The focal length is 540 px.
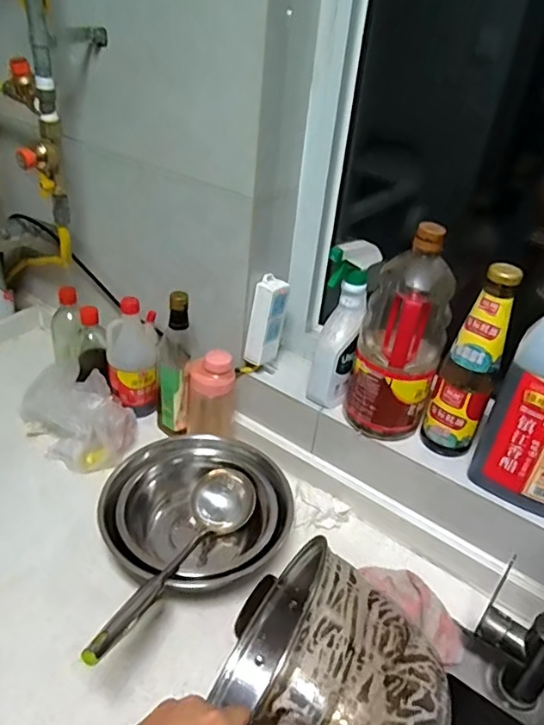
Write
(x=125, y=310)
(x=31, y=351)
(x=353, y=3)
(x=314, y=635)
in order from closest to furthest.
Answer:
(x=314, y=635)
(x=353, y=3)
(x=125, y=310)
(x=31, y=351)

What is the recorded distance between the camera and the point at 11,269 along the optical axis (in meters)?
1.103

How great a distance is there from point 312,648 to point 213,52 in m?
0.701

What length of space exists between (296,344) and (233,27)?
45.8cm

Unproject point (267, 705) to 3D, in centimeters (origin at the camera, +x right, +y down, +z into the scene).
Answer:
(-0.3, 23.5, 37.2)

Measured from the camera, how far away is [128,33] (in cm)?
76.4

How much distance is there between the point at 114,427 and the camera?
2.726 feet

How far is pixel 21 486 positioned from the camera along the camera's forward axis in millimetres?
801

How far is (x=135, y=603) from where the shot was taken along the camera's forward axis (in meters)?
0.557

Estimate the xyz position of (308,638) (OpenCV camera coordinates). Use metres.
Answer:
(0.027, 0.203, 0.401)

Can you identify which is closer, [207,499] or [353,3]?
[353,3]

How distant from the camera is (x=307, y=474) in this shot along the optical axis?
845 millimetres

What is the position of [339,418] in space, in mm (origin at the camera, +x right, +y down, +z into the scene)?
(99, 82, 801)

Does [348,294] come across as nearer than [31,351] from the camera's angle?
Yes

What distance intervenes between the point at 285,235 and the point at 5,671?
65.9 cm

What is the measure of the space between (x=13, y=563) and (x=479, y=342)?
0.656 metres

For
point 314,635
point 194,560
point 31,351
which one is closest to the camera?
point 314,635

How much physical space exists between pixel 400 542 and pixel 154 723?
1.688ft

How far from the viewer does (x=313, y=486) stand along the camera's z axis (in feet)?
2.749

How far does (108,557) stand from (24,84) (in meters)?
0.669

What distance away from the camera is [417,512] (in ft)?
2.466

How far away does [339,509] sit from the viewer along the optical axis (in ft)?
2.650

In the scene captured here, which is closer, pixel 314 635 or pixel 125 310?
pixel 314 635
